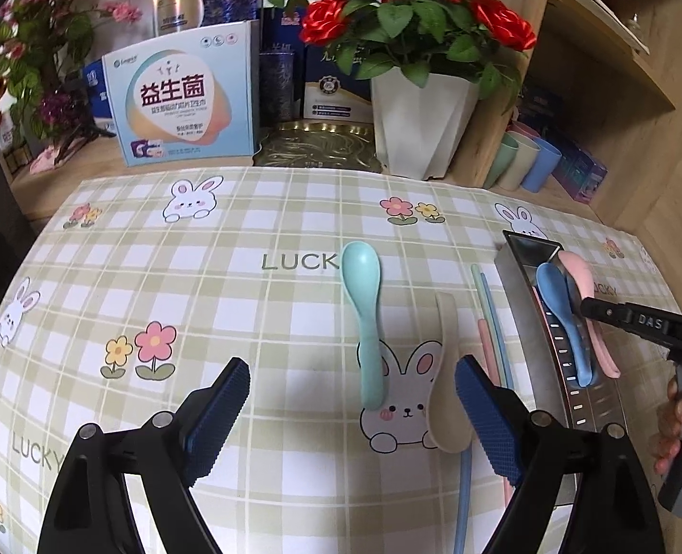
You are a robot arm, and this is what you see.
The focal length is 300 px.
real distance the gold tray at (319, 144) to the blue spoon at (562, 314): 47.0 cm
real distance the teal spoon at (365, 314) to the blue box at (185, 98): 43.4 cm
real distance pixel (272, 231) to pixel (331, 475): 23.9 cm
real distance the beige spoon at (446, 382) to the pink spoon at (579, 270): 17.6 cm
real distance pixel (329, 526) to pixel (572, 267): 30.7 cm
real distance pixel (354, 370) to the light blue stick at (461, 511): 13.9 cm
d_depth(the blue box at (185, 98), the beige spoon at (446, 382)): 14.6 cm
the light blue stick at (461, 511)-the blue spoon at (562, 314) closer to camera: the light blue stick
